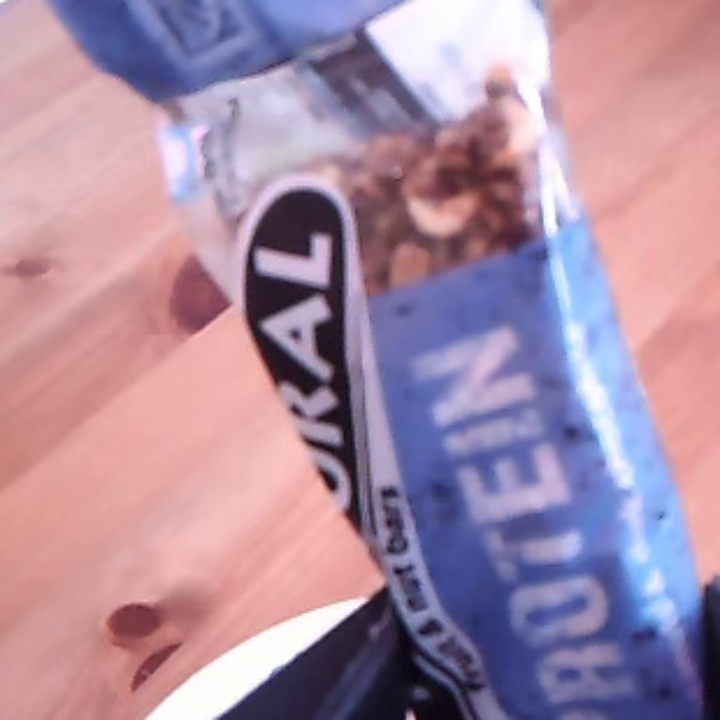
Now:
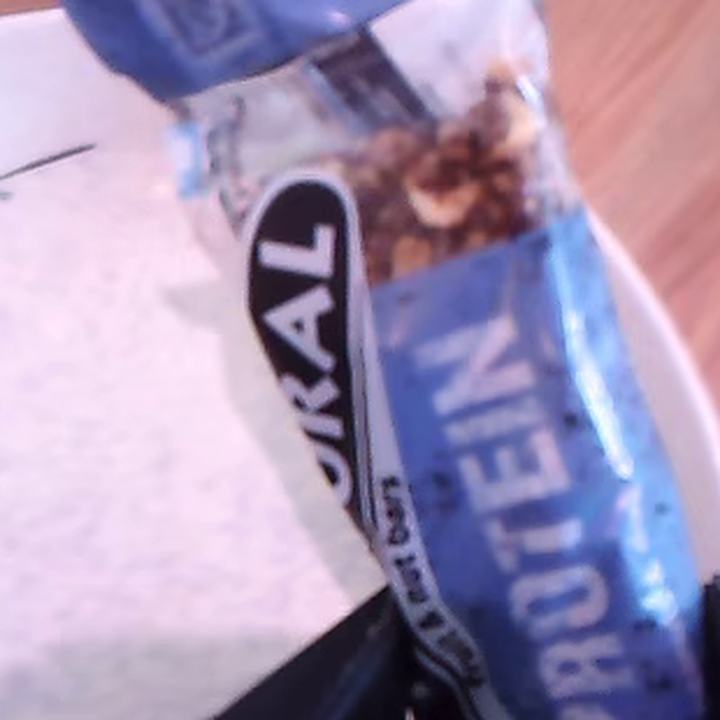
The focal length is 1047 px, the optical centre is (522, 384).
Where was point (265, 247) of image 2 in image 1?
moved
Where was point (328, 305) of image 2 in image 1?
moved
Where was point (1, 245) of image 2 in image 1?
out of view
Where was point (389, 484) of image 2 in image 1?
moved
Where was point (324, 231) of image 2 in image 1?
moved
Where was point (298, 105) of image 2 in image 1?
moved
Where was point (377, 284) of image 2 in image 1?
moved
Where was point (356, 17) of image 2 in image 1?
moved
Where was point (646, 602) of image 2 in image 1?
moved
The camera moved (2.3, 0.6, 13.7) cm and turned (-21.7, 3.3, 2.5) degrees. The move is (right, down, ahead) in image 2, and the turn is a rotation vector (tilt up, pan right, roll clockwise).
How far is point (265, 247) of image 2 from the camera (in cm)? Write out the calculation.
In image 1: it moved, so can't triangulate
Depth ≈ 10.8 cm
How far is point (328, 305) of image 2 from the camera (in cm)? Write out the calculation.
In image 1: it moved, so can't triangulate
Depth ≈ 10.8 cm
